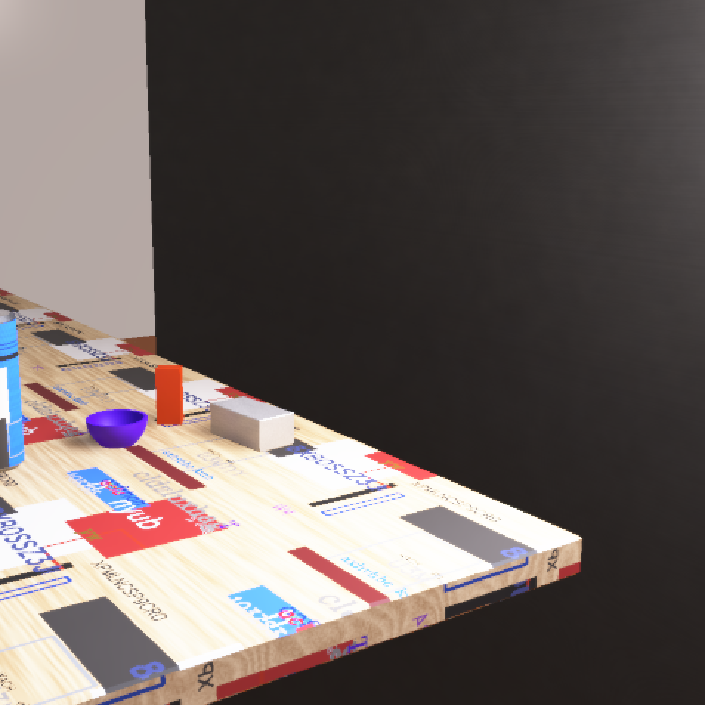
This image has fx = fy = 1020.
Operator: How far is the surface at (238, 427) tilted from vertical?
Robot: 0°
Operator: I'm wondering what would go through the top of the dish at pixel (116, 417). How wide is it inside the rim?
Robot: 50 mm
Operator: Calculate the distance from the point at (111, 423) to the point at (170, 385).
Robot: 69 mm
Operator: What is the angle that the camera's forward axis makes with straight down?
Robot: 77°
